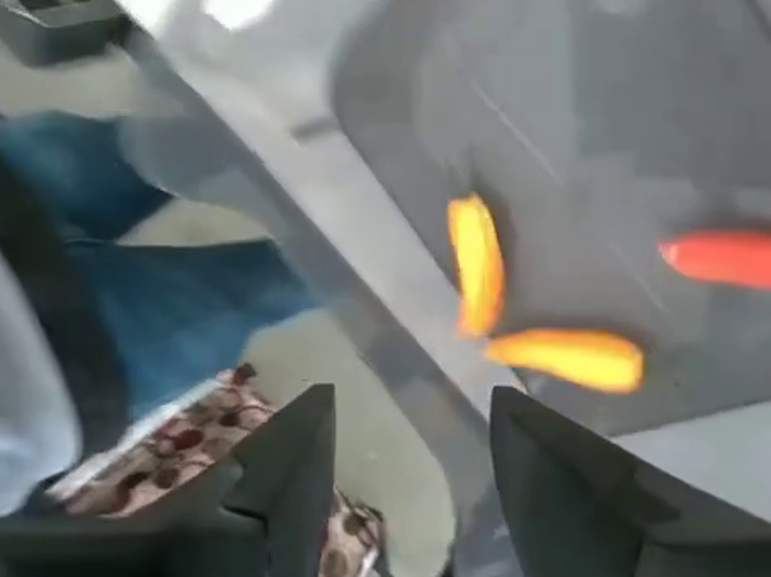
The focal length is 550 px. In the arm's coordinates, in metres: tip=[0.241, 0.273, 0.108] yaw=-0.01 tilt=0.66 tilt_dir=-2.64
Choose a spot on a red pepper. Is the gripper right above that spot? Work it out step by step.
Red pepper: at (765, 261)
Spot straight below the gripper: (582, 202)
Error right in the picture ≈ 0.052 m
Error up in the picture ≈ 0.002 m
Picture right, in the arm's axes = (cos(yaw), sin(yaw)) = (cos(-0.01), sin(-0.01)) = (1.000, -0.010)
Picture up, in the arm's axes = (-sin(yaw), cos(yaw)) = (0.010, 1.000)
Move = error right × picture right + error up × picture up = 0.052 × (1.000, -0.010) + 0.002 × (0.010, 1.000) = (0.052, 0.001) m
New position = tip + move = (0.241, 0.273) + (0.052, 0.001) = (0.293, 0.274) m
Length of the move = √(0.052² + 0.001²) = 0.052 m
Lined up (within 0.02 m)? 0.052 ≥ 0.02, so no
